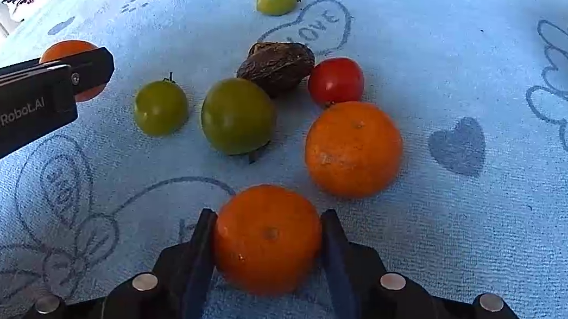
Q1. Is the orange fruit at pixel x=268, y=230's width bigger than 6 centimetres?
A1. no

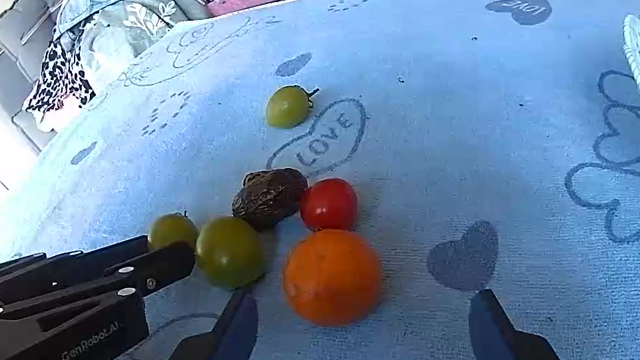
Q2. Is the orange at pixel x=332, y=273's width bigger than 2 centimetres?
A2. yes

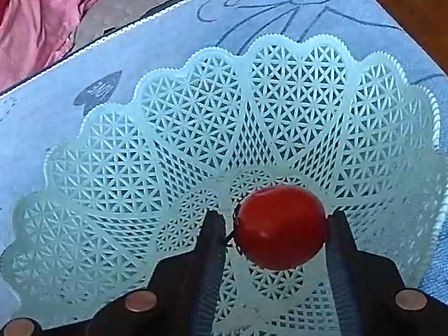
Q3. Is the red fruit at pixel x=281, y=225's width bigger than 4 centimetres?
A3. no

